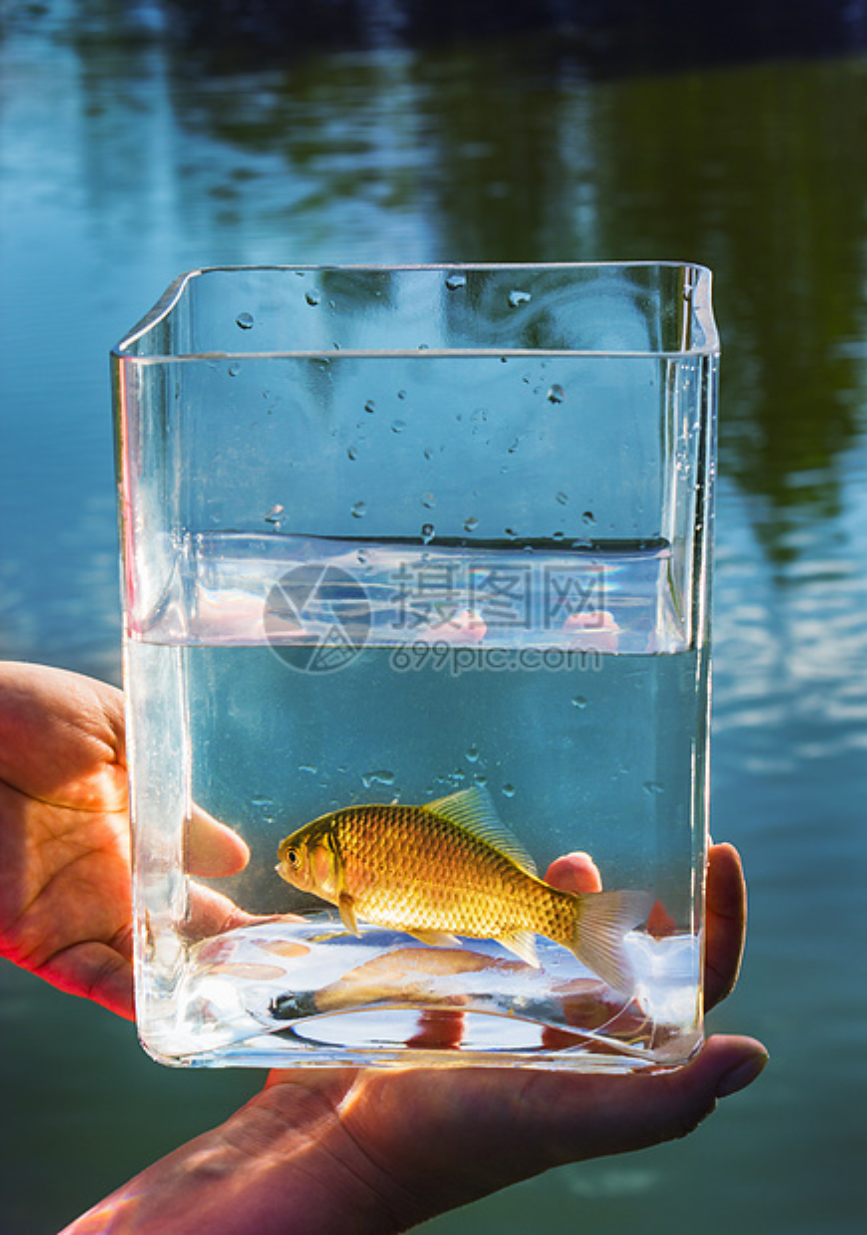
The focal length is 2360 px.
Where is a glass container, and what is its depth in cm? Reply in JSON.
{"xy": [417, 664], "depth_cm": 59.1}
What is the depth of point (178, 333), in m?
0.644
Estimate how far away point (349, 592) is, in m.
0.596
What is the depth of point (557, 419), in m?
0.581
